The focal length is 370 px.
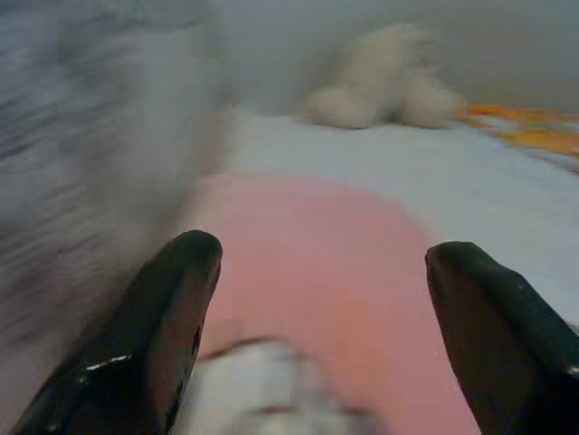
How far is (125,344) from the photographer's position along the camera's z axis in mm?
58

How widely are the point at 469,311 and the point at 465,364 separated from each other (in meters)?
0.013

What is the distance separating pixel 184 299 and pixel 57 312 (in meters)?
0.141

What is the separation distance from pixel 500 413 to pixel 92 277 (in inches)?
8.31

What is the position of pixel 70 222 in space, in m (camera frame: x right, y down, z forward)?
(-0.120, 0.002, 0.199)

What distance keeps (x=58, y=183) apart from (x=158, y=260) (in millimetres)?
151

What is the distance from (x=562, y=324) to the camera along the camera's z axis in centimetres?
6.4

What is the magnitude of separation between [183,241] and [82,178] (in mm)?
163

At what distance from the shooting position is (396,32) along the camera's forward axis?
1.022 meters

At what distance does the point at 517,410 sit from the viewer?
6.4 centimetres

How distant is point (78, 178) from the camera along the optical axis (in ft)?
0.705

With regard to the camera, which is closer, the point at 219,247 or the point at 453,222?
the point at 219,247

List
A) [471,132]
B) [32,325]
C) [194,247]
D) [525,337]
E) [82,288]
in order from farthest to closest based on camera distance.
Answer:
1. [471,132]
2. [82,288]
3. [32,325]
4. [194,247]
5. [525,337]

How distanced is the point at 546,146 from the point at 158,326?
3.695 ft

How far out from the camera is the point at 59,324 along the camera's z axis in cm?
17.7

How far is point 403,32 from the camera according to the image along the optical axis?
102.2 cm

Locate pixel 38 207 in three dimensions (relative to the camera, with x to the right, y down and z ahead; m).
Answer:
(-0.121, -0.005, 0.175)

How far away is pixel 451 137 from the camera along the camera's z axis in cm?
98.9

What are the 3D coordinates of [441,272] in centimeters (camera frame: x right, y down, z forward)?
(3.8, 1.4, 9.5)

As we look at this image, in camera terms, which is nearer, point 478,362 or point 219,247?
point 478,362

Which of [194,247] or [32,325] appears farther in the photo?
[32,325]

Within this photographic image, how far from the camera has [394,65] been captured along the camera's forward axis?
1025 millimetres

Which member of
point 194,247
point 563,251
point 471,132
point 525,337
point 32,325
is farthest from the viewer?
point 471,132
